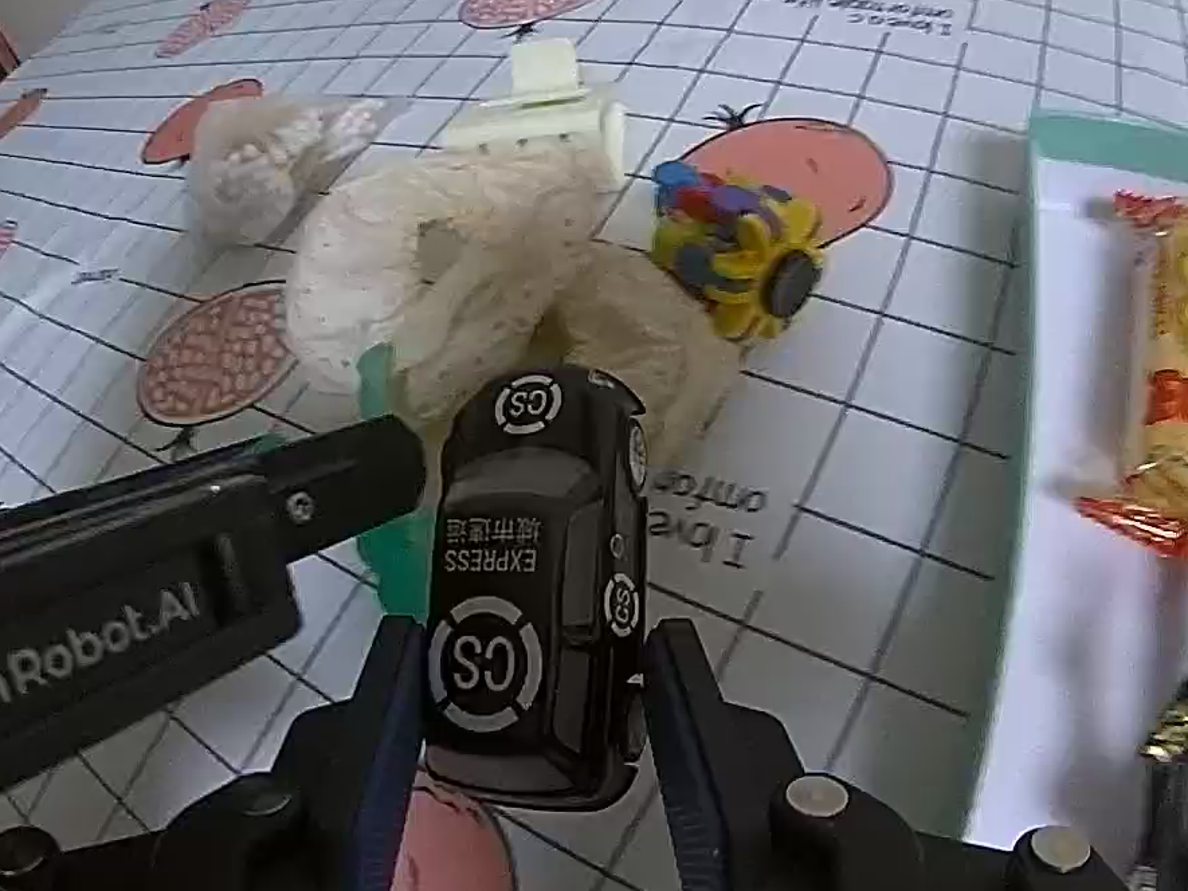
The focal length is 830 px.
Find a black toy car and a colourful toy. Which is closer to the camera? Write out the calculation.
Black toy car: pixel (537, 569), depth ≈ 11.3 cm
Colourful toy: pixel (738, 243), depth ≈ 18.0 cm
Compare the depths: 11.3 < 18.0
Answer: black toy car
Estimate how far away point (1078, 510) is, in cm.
13.8
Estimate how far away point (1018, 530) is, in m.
0.129
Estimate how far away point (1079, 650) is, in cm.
13.3
